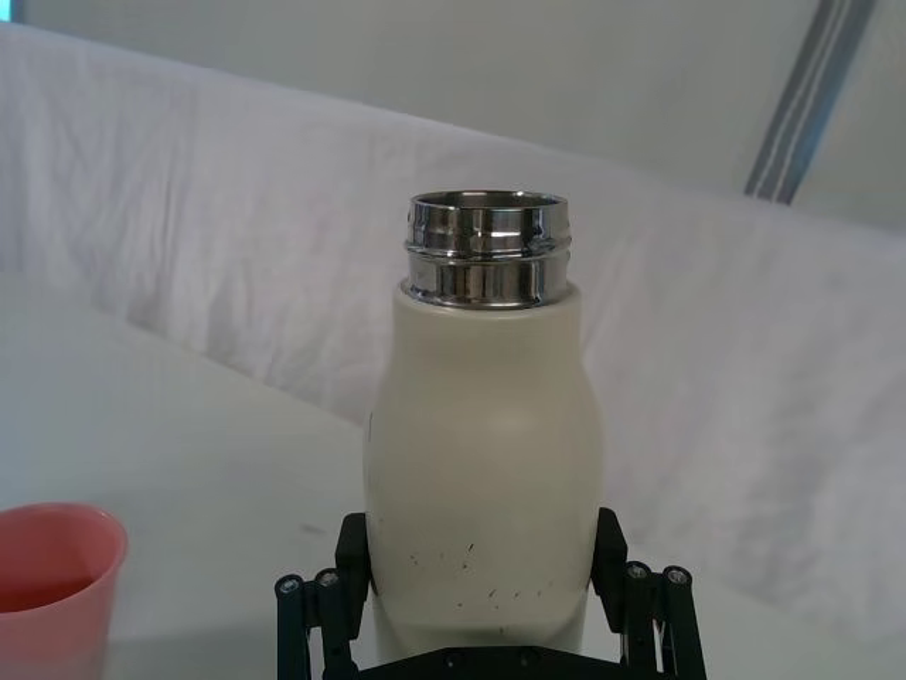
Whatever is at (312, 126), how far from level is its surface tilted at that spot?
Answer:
86°
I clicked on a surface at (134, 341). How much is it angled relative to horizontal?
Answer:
0°
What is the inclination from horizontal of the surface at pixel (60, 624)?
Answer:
83°
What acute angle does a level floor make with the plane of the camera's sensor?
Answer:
72°
